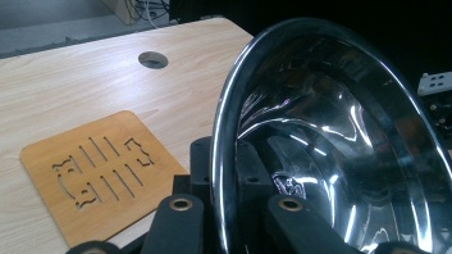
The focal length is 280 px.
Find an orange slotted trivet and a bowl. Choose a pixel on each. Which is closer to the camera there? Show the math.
Orange slotted trivet: pixel (101, 175), depth ≈ 29.8 cm
Bowl: pixel (334, 150), depth ≈ 17.6 cm
Compare the depths: 17.6 < 29.8
Closer: bowl
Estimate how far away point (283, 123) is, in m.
0.17
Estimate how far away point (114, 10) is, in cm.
170.5
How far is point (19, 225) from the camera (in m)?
0.25
